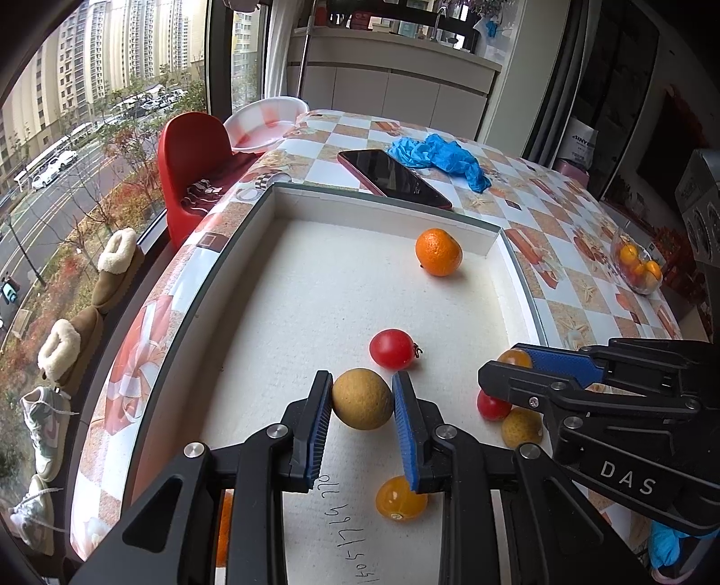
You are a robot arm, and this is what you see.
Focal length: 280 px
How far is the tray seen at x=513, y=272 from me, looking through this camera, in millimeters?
198

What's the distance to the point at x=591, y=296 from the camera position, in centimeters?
24.7

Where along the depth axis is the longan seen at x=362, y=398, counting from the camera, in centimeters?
10.4

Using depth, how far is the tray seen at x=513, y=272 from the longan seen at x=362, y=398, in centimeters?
16.6

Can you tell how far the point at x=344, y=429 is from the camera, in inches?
5.2

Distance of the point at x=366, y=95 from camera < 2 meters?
yes

